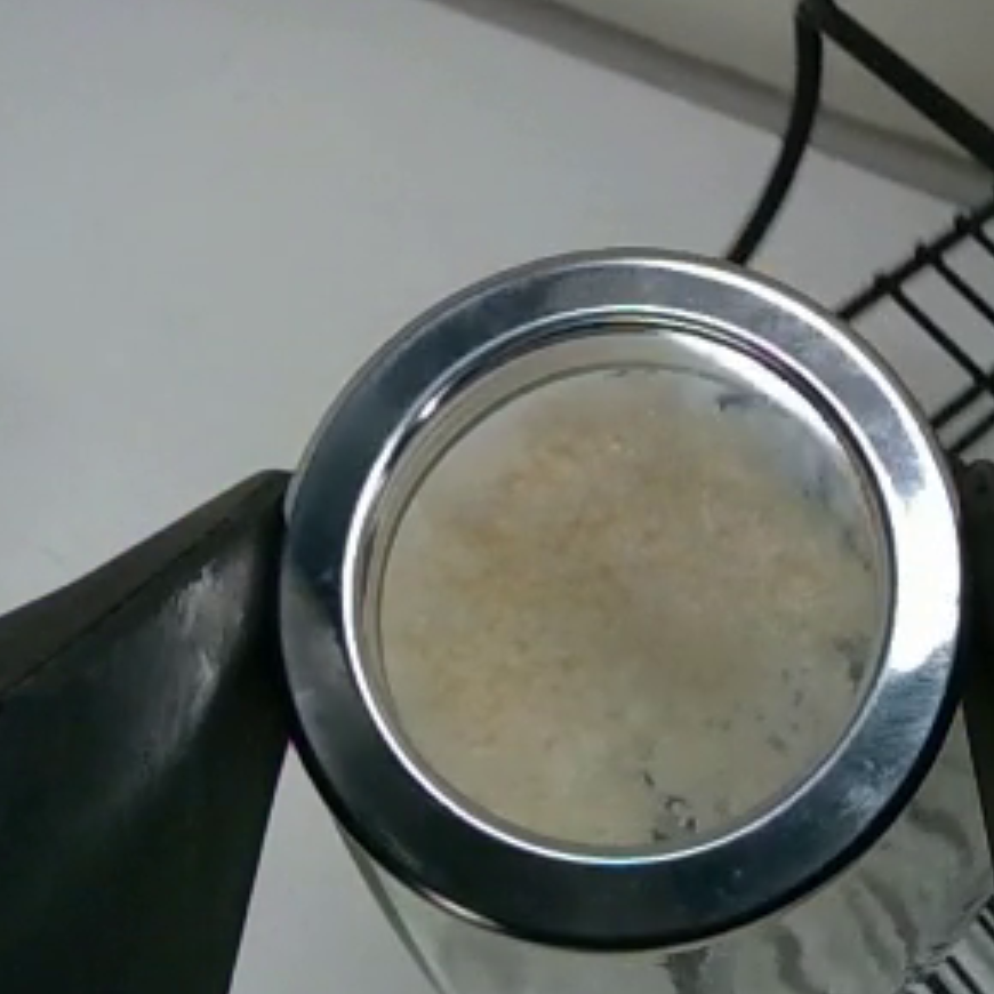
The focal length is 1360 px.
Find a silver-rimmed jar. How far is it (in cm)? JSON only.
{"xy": [666, 930], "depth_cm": 10.8}
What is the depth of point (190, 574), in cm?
11.2
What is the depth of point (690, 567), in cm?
12.7
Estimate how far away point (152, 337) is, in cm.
51.5
